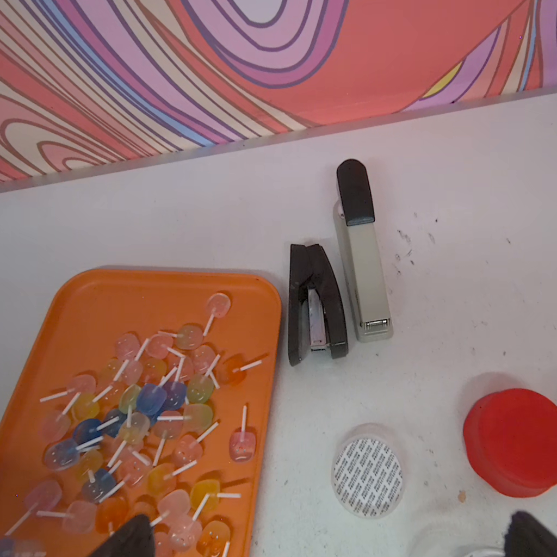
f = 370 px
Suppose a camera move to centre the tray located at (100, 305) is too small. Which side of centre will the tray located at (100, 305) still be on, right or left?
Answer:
Left.
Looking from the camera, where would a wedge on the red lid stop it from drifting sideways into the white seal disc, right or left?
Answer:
Left.
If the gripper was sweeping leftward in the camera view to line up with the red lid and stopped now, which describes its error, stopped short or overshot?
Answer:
Overshot.
